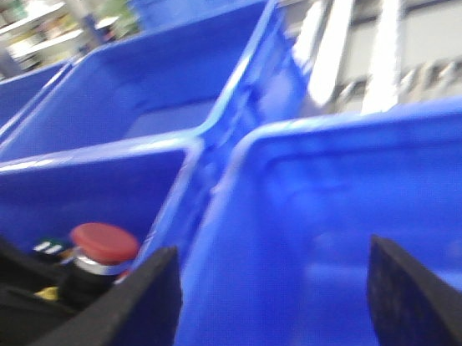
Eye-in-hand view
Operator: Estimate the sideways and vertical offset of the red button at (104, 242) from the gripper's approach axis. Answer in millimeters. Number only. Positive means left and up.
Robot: [93, -53]
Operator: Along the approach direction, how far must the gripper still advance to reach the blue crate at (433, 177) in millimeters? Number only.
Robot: 229
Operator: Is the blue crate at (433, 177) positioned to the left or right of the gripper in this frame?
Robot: right
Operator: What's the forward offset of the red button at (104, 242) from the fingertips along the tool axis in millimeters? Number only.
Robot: 101
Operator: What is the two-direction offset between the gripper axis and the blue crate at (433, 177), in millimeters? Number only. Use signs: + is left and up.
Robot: [-139, -67]
